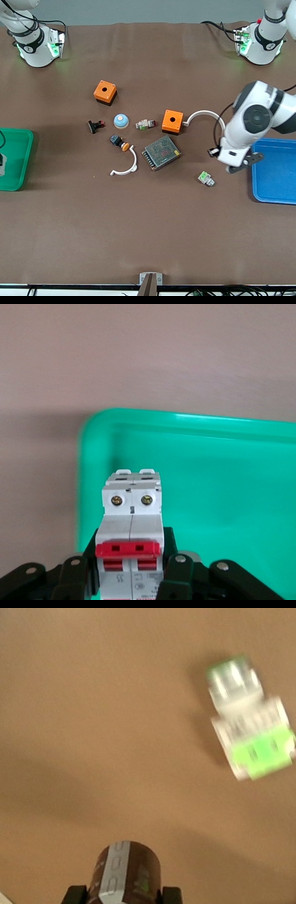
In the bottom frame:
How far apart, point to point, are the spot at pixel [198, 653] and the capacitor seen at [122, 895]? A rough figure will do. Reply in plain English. Measured point to point, the spot at pixel [198, 653] and the capacitor seen at [122, 895] are 150 millimetres apart.
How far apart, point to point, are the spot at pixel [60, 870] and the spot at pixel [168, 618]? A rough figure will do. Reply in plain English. Measured point to point, the spot at pixel [60, 870] and the spot at pixel [168, 618] are 177 millimetres apart.
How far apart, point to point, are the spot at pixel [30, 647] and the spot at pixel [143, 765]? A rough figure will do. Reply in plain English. Measured point to point, the spot at pixel [30, 647] and the spot at pixel [143, 765] are 98 millimetres apart.
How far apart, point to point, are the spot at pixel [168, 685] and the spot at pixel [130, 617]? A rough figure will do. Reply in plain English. Measured point to point, the spot at pixel [168, 685] and the spot at pixel [130, 617] are 45 millimetres apart.
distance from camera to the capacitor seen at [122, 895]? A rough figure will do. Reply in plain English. As far as I can tell, the capacitor seen at [122, 895] is 134 millimetres from the camera.
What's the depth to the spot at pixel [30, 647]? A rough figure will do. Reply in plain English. The spot at pixel [30, 647] is at a depth of 235 millimetres.
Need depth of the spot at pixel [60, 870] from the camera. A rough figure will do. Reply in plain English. Relative to the camera, the spot at pixel [60, 870] sits at a depth of 264 millimetres.
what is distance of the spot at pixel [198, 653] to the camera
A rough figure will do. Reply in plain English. In camera coordinates, the spot at pixel [198, 653] has a depth of 230 millimetres.
